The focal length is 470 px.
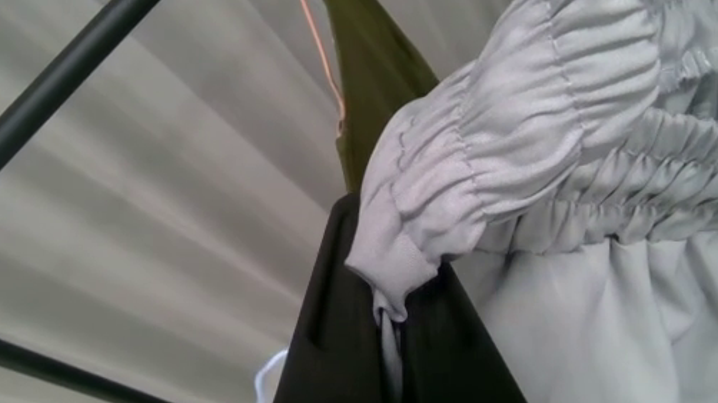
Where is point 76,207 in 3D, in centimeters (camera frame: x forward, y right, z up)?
(94.4, -60.3, -1.3)

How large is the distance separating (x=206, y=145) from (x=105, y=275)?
38.9cm

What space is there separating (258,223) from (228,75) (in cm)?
39.9

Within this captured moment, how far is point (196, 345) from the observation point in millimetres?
1269

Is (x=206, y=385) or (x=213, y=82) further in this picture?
(x=206, y=385)

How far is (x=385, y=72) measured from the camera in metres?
0.557

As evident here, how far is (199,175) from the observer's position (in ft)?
3.547

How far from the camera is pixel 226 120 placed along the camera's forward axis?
107.0 cm

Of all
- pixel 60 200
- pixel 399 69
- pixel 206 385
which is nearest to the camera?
pixel 399 69

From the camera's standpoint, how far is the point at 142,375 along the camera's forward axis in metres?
1.158

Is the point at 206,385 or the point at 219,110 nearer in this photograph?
the point at 219,110

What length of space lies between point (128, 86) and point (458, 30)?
941mm

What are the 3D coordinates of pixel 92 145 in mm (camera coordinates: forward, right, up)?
(917, -549, 117)

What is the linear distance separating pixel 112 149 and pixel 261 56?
0.388m

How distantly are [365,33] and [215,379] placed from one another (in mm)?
1155

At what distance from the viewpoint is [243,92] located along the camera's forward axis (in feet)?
3.512

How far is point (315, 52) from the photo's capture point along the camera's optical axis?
112.8 cm

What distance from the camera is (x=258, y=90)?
3.578ft

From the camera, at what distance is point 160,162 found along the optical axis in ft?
3.324

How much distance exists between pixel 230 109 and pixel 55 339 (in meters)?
0.668

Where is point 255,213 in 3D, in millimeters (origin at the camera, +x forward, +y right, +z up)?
(1215, -277, -33)

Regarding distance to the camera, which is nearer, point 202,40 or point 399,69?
point 399,69

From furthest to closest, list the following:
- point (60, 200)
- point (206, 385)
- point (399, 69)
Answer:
point (206, 385), point (60, 200), point (399, 69)
